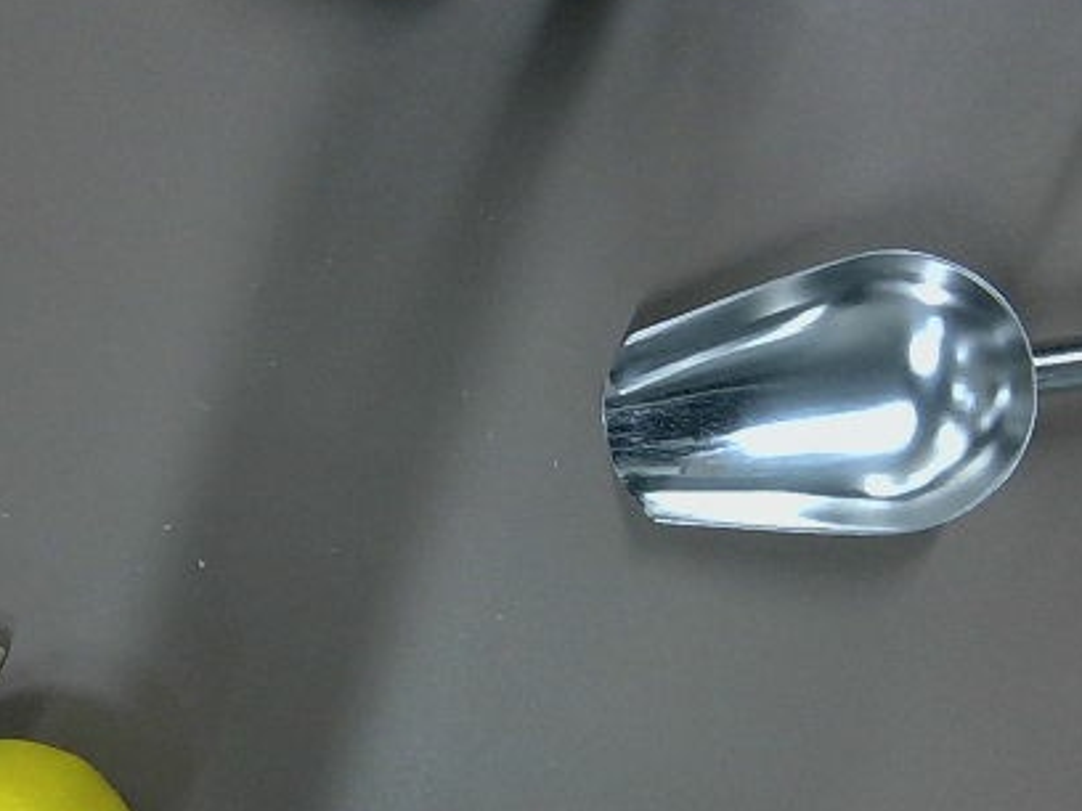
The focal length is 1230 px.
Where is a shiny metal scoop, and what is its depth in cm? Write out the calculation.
Pixel: (852, 396)
Endpoints: (931, 256), (1002, 481)
Size in pixels = sqrt((1002 - 931)^2 + (481 - 256)^2) = 236 px
True size: about 8.1 cm
Depth = focal length * true size / size in pixels = 1230 * 8.1 / 236 = 42.2 cm
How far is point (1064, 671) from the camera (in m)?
0.467
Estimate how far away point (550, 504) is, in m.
0.471
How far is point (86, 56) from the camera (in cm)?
46.6
